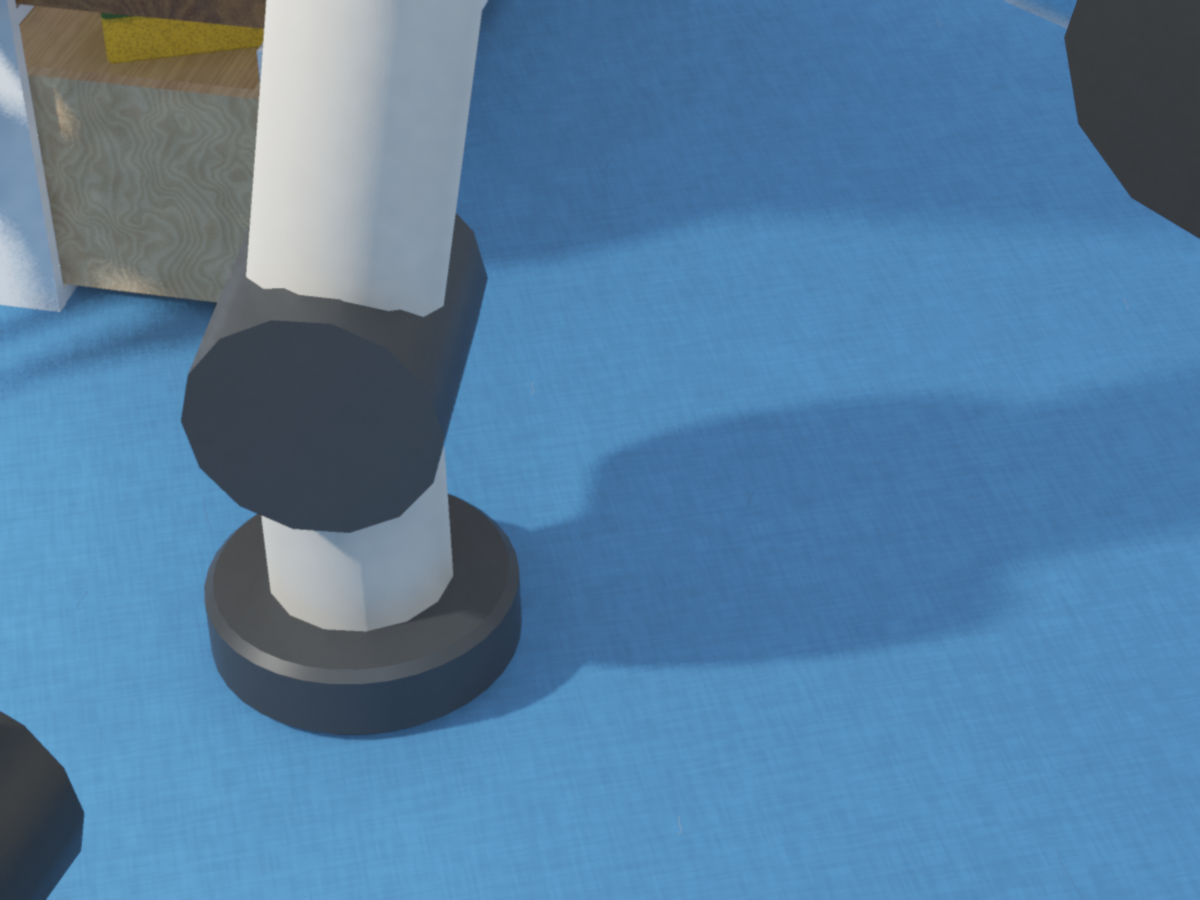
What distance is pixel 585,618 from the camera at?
About 1131 mm.

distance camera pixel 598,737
About 1073 mm.

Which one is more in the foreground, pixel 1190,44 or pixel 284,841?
Pixel 1190,44.

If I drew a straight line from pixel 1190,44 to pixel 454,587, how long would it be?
About 599 mm.

